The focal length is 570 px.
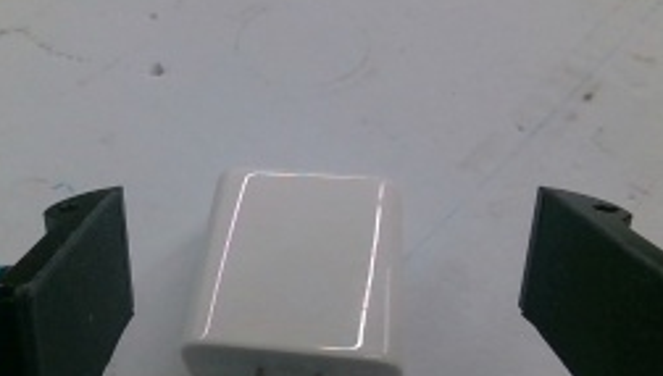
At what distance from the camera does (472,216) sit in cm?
17.1

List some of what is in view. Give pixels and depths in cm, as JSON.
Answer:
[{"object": "white charger", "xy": [298, 282], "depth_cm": 12.4}]

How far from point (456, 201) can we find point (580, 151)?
0.153 feet

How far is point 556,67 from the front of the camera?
0.215 metres

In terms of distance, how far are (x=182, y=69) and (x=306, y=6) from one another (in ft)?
0.193

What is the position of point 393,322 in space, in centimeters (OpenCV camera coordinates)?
(1.3, 2.9, 12.2)

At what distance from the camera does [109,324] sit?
0.290ft

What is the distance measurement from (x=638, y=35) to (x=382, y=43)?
0.096 metres

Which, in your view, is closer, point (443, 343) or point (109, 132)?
point (443, 343)

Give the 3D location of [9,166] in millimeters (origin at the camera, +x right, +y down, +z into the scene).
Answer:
(-104, -7, 175)

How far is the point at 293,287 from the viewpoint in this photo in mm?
123

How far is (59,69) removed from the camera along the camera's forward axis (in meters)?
0.204

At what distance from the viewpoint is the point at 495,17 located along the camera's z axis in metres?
0.232

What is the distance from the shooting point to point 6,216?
0.534 ft

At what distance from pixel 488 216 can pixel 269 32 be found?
10.9 centimetres

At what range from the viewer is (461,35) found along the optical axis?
224mm

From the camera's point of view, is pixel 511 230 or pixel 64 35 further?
pixel 64 35

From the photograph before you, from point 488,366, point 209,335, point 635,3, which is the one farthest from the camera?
point 635,3
